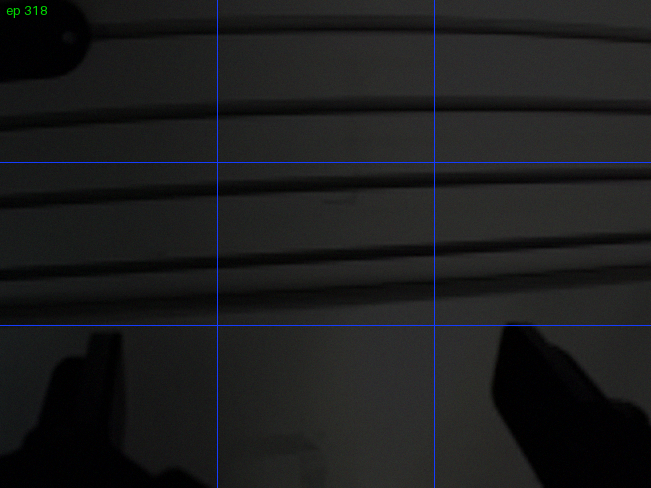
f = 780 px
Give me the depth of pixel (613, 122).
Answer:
Approx. 50.8 centimetres.
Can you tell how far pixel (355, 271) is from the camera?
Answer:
Approx. 51.6 centimetres.
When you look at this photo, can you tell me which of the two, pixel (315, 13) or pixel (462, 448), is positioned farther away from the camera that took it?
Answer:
Pixel (462, 448).
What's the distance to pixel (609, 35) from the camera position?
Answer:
Approx. 48.5 centimetres.
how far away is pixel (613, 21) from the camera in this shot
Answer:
Approx. 47.4 centimetres.
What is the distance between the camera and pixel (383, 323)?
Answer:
Approx. 52.6 centimetres.
